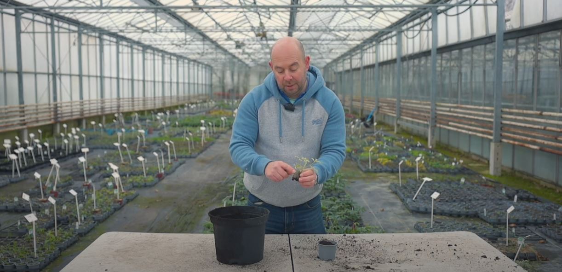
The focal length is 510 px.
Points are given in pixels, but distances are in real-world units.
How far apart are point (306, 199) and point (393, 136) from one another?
1478cm

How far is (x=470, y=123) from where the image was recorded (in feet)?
38.7

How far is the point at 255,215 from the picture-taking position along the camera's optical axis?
2498 millimetres

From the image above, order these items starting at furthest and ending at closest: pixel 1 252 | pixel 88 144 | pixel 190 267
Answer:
pixel 88 144
pixel 1 252
pixel 190 267

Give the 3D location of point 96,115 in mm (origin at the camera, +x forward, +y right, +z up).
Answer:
(20188, -7317, 802)

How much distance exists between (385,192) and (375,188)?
38cm

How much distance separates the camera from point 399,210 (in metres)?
7.22

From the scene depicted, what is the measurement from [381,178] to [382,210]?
2.65 metres

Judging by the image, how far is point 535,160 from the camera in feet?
31.3

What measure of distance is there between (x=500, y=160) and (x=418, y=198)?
347 cm

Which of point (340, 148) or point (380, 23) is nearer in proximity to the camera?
point (340, 148)

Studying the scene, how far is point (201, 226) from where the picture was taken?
6406mm

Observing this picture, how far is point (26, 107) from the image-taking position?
15062mm

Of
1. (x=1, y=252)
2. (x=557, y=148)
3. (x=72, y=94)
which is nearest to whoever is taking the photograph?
(x=1, y=252)

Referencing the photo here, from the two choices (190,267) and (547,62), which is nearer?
(190,267)

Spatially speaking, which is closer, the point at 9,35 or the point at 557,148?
the point at 557,148

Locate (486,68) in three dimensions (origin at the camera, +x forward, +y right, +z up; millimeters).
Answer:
(11992, 4834, 1591)

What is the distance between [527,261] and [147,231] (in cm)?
418

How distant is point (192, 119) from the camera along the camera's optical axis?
2156 centimetres

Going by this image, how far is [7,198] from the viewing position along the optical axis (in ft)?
25.2

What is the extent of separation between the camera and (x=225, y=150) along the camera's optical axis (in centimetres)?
1392

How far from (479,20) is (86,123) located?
14824mm

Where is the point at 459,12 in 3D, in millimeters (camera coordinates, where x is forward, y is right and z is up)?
(13164, 4617, 3185)
